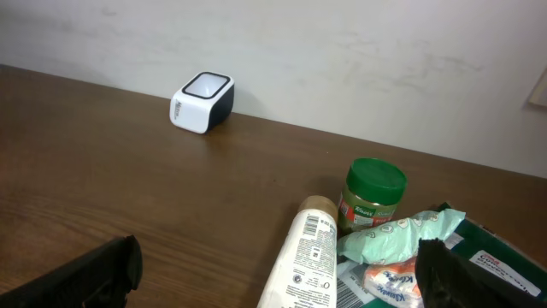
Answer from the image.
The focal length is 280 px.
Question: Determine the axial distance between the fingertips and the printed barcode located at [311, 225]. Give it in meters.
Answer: About 0.159 m

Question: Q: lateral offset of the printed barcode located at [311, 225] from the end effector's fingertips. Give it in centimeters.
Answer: 4.1 cm right

